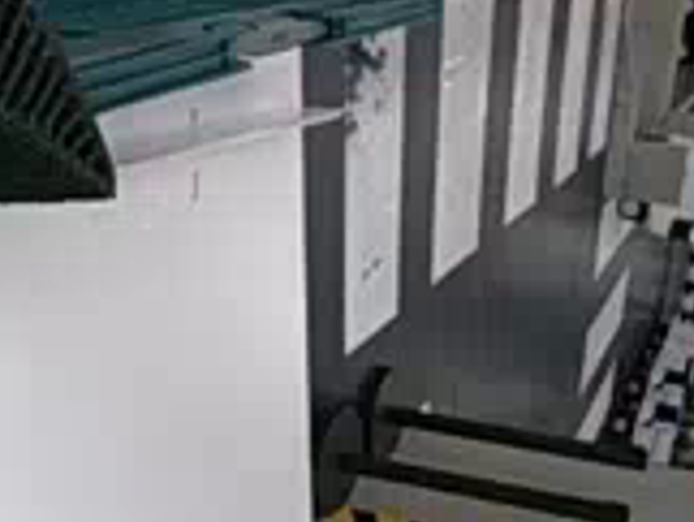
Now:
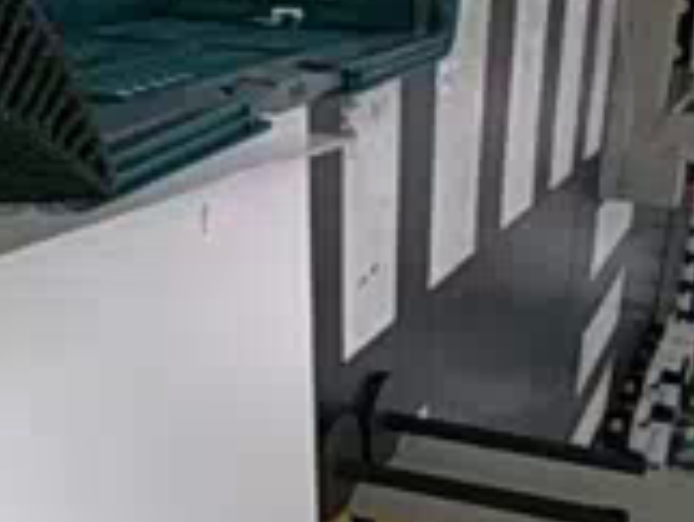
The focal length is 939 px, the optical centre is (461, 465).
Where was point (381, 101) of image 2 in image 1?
[384, 95]
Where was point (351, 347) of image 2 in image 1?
[352, 341]
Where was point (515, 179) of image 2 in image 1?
[518, 175]
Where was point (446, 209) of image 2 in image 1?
[449, 207]
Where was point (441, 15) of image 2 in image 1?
out of view
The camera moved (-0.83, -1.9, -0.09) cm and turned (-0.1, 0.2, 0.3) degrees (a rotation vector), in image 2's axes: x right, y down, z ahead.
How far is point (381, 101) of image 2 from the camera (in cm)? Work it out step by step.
In image 1: (384, 95)
Lens distortion: small
Corrected for the turn = (384, 95) rotated by (0.1, -0.2, -0.3) degrees = (379, 93)
Parallax in y = 93 − 101 = -8 px, too small to triangulate
Depth by eye ≈ 262.2 cm
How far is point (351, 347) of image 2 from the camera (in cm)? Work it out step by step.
In image 1: (352, 341)
Lens distortion: small
Corrected for the turn = (352, 341) rotated by (0.1, -0.2, -0.3) degrees = (348, 340)
Parallax in y = 340 − 347 = -7 px, too small to triangulate
Depth by eye ≈ 279.0 cm
